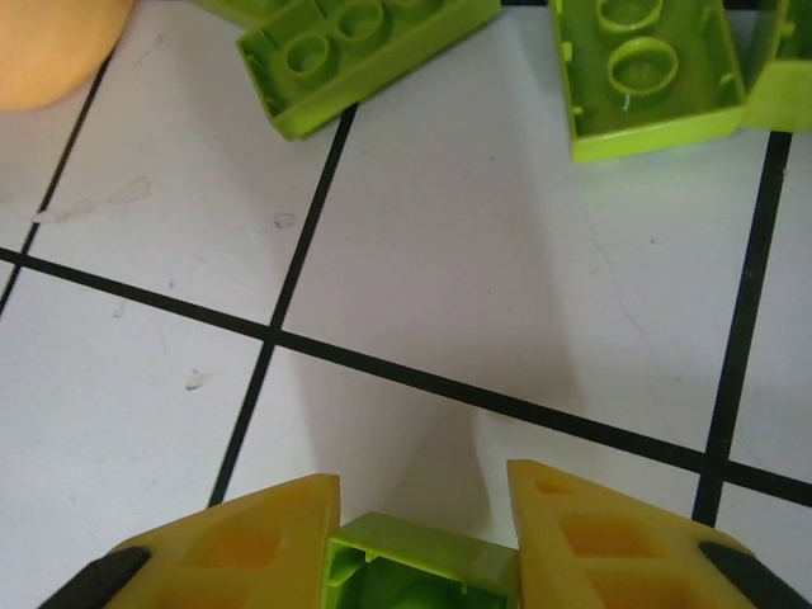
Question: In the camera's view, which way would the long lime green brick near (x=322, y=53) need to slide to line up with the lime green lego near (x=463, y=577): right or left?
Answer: Right.

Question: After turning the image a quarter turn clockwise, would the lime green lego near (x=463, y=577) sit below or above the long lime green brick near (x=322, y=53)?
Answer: Below.

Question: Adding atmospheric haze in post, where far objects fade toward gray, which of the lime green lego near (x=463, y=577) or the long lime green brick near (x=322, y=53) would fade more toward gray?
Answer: The long lime green brick.

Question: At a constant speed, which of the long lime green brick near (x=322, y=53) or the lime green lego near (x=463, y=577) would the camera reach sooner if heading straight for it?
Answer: The lime green lego.

